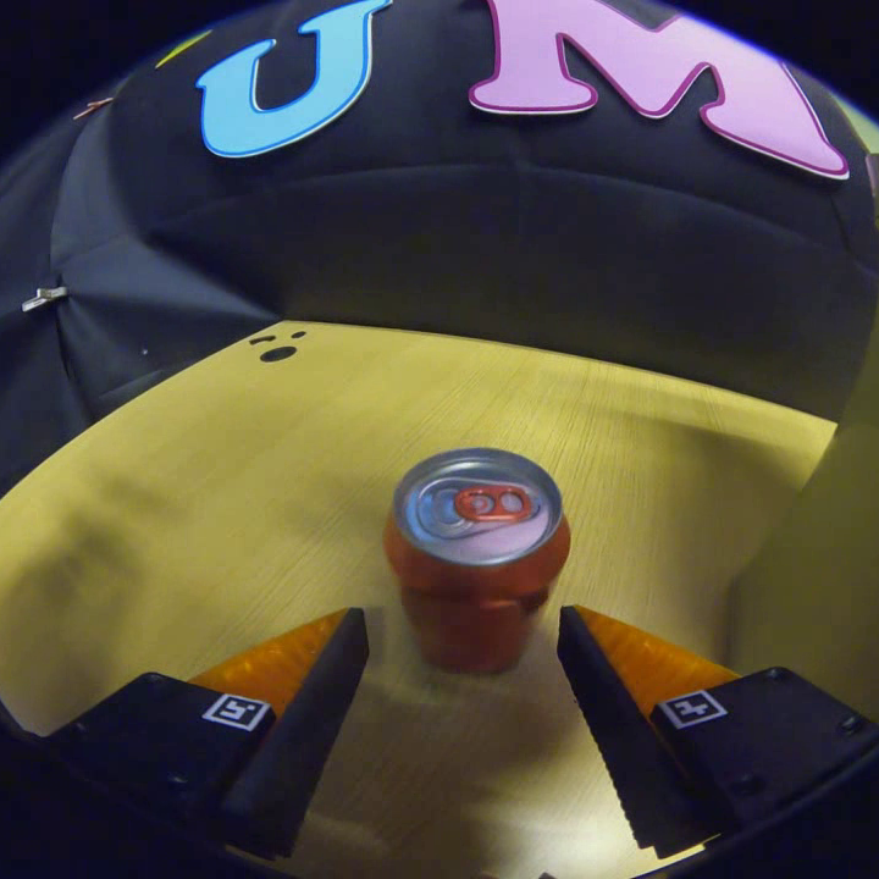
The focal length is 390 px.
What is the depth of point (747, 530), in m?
0.234
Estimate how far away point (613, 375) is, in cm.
43.4
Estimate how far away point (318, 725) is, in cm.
7.6
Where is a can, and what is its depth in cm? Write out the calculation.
Location: (479, 523)
Opposite edges: (388, 560), (565, 560)
Size in the image = 565 − 388 = 177 px
True size ≈ 5.6 cm
Depth = focal length × true size / size in the image = 390 × 5.6 / 177 = 12.3 cm
